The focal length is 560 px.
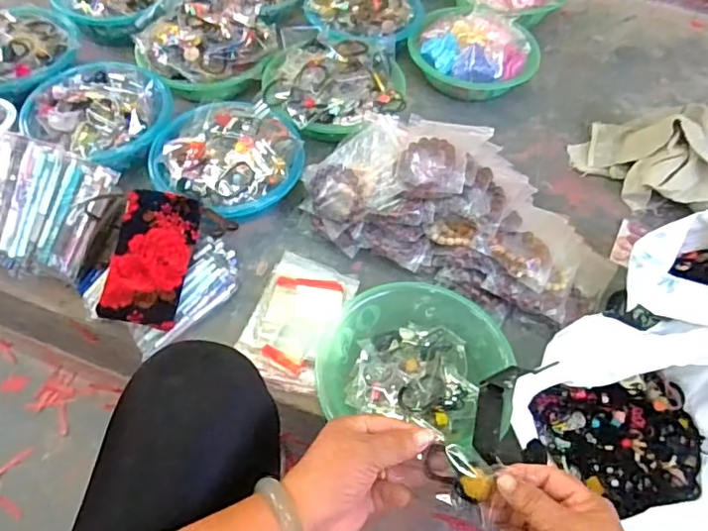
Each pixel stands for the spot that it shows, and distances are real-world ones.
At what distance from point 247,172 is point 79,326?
31.9 centimetres

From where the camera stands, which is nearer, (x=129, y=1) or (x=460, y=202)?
(x=460, y=202)

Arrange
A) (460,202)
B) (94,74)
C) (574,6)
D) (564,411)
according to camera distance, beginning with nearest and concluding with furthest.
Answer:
(564,411), (460,202), (94,74), (574,6)

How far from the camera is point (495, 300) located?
0.787m

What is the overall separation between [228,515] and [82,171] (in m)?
0.580

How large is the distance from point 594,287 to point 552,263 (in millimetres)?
87

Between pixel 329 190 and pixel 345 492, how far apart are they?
0.505m

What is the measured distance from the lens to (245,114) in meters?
0.873

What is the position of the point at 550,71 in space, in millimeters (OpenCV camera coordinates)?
(400, -394, 1130)

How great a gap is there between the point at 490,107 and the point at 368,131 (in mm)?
366

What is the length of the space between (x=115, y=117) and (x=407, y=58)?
0.537 m

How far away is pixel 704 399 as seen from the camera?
63.7 centimetres

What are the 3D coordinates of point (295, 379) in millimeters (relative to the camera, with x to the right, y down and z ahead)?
(-75, 146, 708)

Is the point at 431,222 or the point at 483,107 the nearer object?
the point at 431,222

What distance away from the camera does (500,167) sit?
0.808m

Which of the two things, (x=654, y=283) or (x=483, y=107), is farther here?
(x=483, y=107)

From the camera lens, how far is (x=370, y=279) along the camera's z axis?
31.84 inches

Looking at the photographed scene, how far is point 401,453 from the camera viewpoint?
414 millimetres

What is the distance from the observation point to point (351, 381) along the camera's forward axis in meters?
0.709

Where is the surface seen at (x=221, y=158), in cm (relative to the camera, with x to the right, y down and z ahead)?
(-19.5, -15.8, 81.8)

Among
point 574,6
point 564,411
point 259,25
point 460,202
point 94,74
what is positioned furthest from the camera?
point 574,6

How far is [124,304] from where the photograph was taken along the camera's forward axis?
26.84 inches

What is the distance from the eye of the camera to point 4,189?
0.721 m
